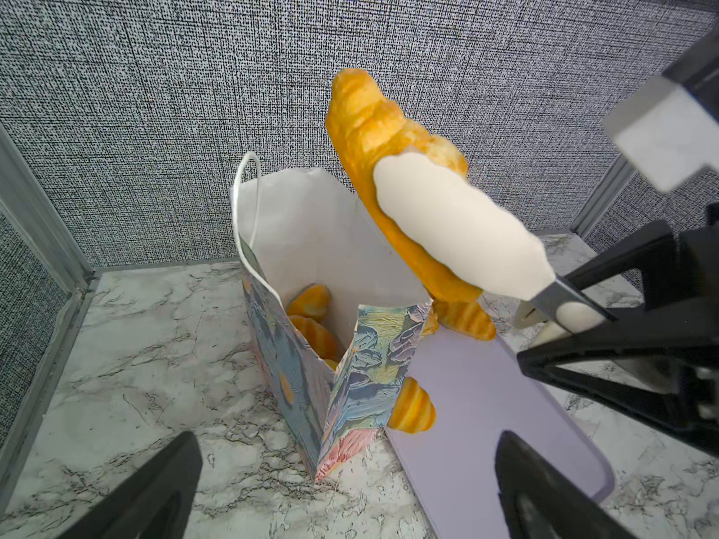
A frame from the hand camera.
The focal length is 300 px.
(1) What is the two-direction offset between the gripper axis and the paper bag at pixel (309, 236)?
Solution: 4.2 cm to the left / 4.9 cm down
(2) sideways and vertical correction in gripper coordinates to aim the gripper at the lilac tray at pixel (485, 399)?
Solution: 22.0 cm to the right / 27.6 cm down
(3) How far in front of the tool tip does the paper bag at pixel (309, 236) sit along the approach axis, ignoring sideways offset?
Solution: 32.3 cm
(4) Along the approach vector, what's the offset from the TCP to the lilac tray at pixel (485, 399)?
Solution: 26.9 cm
